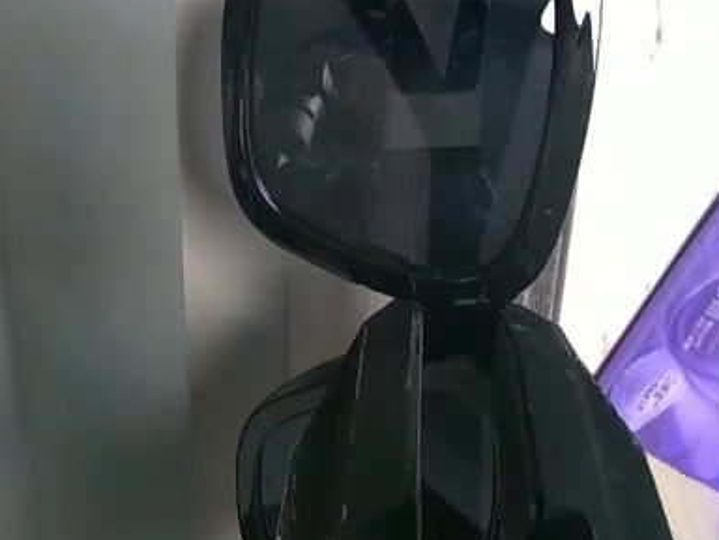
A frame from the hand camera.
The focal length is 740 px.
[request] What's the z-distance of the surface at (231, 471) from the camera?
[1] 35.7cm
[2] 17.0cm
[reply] 2
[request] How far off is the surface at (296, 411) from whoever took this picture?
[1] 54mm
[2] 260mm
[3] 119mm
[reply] 3
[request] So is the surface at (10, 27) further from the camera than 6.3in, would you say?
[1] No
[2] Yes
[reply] 1
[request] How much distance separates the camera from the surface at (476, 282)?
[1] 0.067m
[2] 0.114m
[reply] 2
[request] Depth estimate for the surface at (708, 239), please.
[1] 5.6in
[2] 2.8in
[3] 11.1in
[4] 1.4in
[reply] 3
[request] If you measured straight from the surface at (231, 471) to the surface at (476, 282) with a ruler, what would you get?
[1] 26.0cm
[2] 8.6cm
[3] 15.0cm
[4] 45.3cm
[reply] 2
